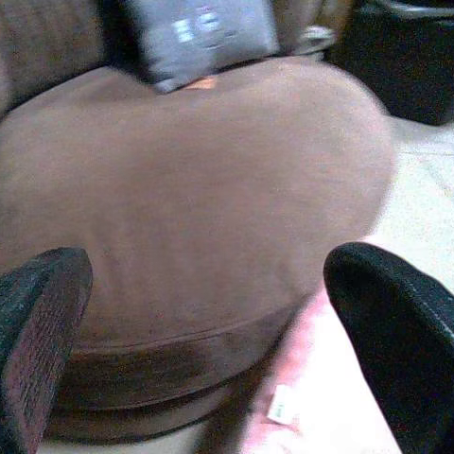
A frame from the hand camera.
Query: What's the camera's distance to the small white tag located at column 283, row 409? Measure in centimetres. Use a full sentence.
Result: The camera is separated from the small white tag located at column 283, row 409 by 35.7 centimetres.
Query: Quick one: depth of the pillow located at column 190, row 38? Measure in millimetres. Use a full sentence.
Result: The camera is separated from the pillow located at column 190, row 38 by 594 millimetres.
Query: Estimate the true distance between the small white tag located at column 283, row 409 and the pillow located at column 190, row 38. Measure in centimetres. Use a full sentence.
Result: The actual distance between the small white tag located at column 283, row 409 and the pillow located at column 190, row 38 is close to 52.3 centimetres.
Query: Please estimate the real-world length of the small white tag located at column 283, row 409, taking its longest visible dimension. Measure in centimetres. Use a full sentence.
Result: The span of the small white tag located at column 283, row 409 along its longest direction is 3.3 centimetres.
